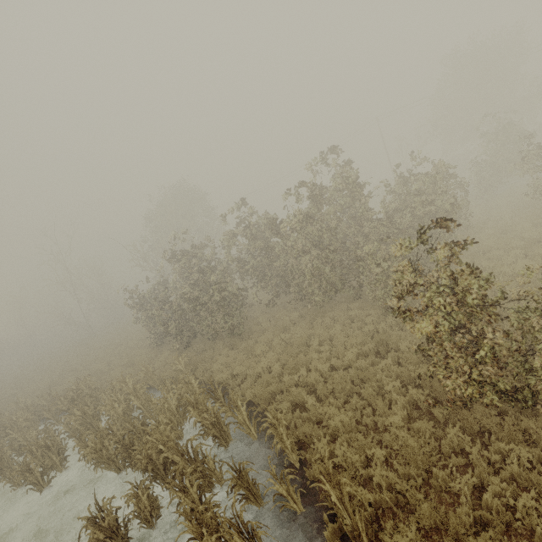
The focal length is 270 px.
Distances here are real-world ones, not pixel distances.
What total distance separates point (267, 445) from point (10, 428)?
1432cm

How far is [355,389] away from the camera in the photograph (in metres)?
8.46

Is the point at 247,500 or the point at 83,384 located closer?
the point at 247,500

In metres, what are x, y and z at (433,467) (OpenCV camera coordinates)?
(3.20, 3.86, 5.34)

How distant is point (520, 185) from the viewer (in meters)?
21.3

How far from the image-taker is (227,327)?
14.8m

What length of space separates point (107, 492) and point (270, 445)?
627 centimetres

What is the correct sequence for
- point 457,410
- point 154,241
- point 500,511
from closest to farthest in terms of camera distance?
point 500,511 → point 457,410 → point 154,241

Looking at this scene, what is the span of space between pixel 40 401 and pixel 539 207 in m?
32.7

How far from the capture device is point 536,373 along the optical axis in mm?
5125

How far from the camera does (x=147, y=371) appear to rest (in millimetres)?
14219

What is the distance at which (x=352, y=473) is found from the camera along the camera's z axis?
5.75m

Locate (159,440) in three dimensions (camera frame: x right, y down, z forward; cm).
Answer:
(-321, 490, 781)

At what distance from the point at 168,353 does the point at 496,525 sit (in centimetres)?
1643

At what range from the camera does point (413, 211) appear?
535 inches

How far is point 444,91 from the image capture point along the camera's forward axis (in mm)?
33094

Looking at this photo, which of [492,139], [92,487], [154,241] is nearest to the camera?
[92,487]

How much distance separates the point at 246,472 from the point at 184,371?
8.28 m

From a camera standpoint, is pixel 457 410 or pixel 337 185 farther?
pixel 337 185

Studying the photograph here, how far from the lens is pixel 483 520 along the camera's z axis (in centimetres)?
461

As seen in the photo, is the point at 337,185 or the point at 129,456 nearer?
the point at 129,456

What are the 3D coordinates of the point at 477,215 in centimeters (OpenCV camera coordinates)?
(1379, -371, 1812)
